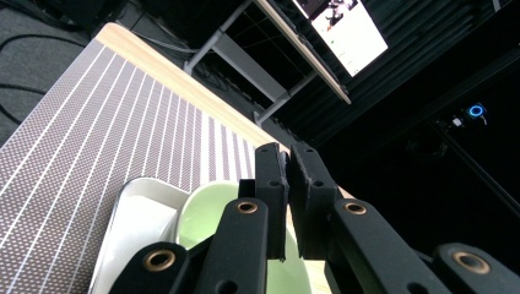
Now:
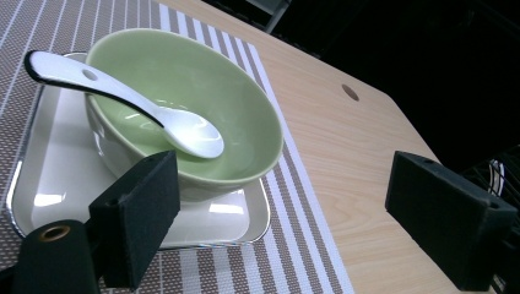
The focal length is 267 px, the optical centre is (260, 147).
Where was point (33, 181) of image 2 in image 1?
out of view
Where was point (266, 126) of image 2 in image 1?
[297, 283]
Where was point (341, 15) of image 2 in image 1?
[333, 115]
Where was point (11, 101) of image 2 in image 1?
[74, 223]
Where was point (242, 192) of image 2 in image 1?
out of view
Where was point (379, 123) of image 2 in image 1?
hidden
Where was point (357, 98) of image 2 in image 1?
hidden
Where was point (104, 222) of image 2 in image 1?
on the gripper
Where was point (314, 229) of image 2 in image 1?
out of view
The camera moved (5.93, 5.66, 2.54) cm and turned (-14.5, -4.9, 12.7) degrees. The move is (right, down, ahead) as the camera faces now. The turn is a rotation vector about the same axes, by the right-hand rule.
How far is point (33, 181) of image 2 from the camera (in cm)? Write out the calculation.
In image 1: out of view, so can't triangulate
Depth by eye ~ 14.4 cm
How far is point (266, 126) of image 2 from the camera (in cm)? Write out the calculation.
In image 1: (297, 283)
Lens distortion: small
Without the rotation = (297, 283) rotated by (14.5, 4.9, -12.7) degrees = (337, 196)
Parallax in x = 337 - 266 = 71 px
Pixels from centre = 337 - 260 = 77 px
Depth = (focal length * move right - pixels from centre * move ahead) / parallax = (267 * 5.93 - 77 * 2.54) / 71 = (1583.31 - 195.58) / 71 = 1387.73 / 71 = 19.5 cm
